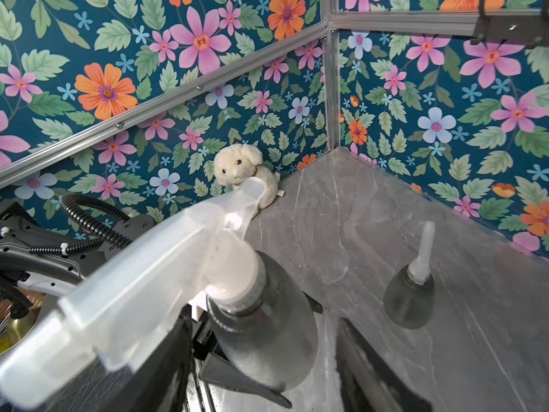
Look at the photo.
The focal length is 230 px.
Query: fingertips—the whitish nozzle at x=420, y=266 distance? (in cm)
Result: 37.6 centimeters
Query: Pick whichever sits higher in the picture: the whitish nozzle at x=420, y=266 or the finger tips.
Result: the whitish nozzle at x=420, y=266
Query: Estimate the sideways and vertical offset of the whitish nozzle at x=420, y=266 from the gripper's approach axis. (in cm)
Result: 25.6 centimeters right, 16.2 centimeters down
